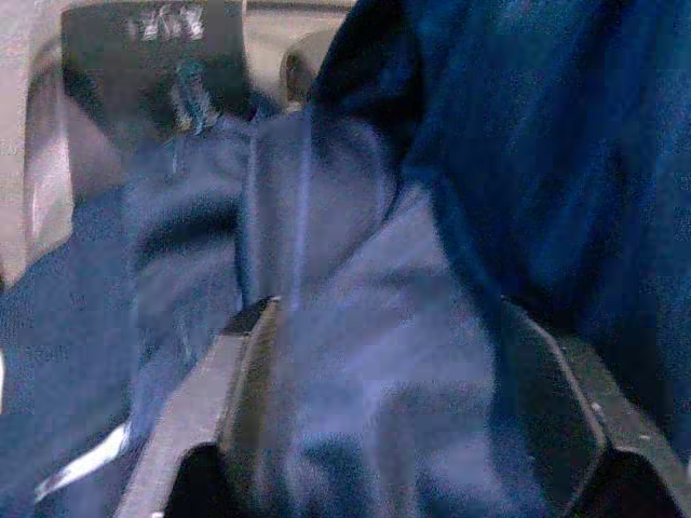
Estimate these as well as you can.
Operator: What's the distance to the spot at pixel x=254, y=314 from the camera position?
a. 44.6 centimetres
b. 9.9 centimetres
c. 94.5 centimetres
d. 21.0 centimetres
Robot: b.
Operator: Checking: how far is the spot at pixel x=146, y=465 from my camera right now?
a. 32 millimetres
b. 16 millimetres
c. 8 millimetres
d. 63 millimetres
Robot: d.
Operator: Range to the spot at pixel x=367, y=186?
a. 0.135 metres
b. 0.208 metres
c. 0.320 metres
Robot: a.
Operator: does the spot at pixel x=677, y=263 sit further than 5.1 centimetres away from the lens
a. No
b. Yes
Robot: b.
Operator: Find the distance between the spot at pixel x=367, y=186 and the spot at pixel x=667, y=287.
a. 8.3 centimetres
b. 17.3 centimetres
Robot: a.
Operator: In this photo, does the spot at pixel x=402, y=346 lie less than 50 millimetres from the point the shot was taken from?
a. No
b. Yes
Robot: a.
